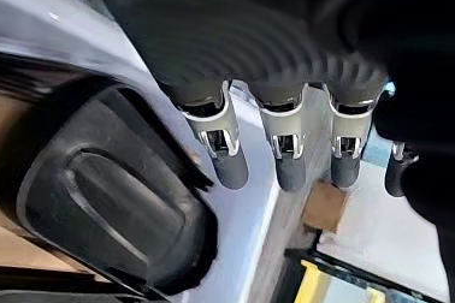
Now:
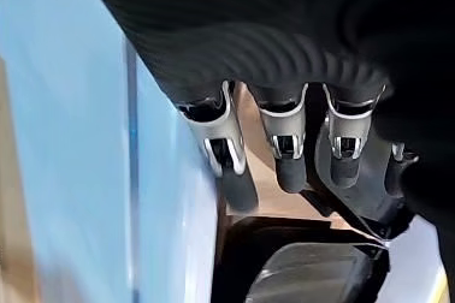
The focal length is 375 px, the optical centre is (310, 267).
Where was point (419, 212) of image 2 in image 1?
on the gripper
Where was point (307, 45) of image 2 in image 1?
on the gripper
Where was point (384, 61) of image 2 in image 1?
on the gripper
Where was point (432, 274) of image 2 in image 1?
out of view
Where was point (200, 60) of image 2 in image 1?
on the gripper
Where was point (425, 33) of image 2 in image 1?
on the gripper
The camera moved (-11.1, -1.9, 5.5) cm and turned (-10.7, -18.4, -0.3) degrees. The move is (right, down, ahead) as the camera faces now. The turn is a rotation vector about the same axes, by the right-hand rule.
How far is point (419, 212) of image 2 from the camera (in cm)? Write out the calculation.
Match in image 1: it moves with the camera, so can't triangulate
Depth by eye ≈ 6.9 cm
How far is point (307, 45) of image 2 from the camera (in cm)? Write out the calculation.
Match in image 1: it moves with the camera, so can't triangulate
Depth by eye ≈ 7.3 cm
